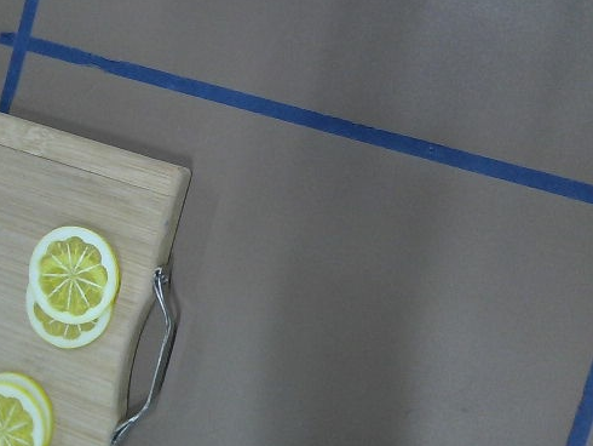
(1) Estimate depth: the spot at pixel x=545, y=7.
Solution: About 30.3 cm
(2) Estimate depth: the spot at pixel x=188, y=304.
Solution: About 35.8 cm
(3) Estimate depth: the spot at pixel x=196, y=36.
Solution: About 34.9 cm
(4) Estimate depth: the spot at pixel x=26, y=190.
Solution: About 36.0 cm
